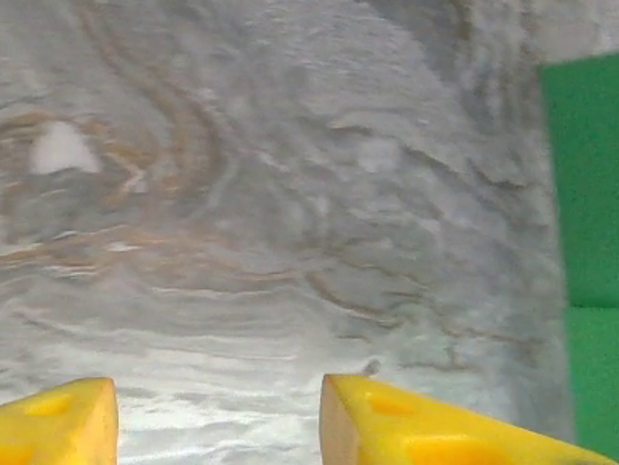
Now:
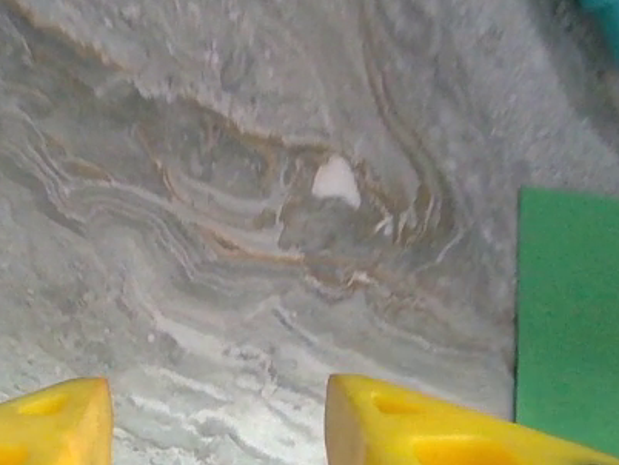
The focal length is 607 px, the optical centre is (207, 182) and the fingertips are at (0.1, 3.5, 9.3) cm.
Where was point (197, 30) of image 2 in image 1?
out of view
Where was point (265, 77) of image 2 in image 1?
out of view
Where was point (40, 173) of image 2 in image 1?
out of view
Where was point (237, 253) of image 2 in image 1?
out of view
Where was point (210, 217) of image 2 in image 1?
out of view
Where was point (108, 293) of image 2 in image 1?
out of view
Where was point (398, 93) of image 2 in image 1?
[121, 28]
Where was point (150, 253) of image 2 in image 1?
out of view
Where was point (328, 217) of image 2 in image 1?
[61, 194]
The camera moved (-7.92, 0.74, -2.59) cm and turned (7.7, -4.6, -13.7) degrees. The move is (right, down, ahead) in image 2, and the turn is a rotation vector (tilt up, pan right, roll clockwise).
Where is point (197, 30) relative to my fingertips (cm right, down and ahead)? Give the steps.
Match in image 1: out of view, so can't triangulate
Depth ≈ 21.1 cm
Right of the camera = (x - centre x) * depth / focal length = (197 - 207) * 21.1 / 607 = -0.3 cm
Down from the camera = (y - centre y) * depth / focal length = (30 - 182) * 21.1 / 607 = -5.3 cm
Offset = (right, down, depth) - fingertips = (-0.3, -5.3, 21.1) - (0.1, 3.5, 9.3) = (-0.4, -8.8, 11.8) cm
Would closing now pinch that exact spot? no
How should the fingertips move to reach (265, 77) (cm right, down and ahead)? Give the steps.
Match in image 1: out of view, so can't triangulate
Depth ≈ 22.0 cm
Right of the camera = (x - centre x) * depth / focal length = (265 - 207) * 22.0 / 607 = 2.1 cm
Down from the camera = (y - centre y) * depth / focal length = (77 - 182) * 22.0 / 607 = -3.8 cm
Offset = (right, down, depth) - fingertips = (2.1, -3.8, 22.0) - (0.1, 3.5, 9.3) = (2.0, -7.3, 12.7) cm
Would closing now pinch that exact spot? no
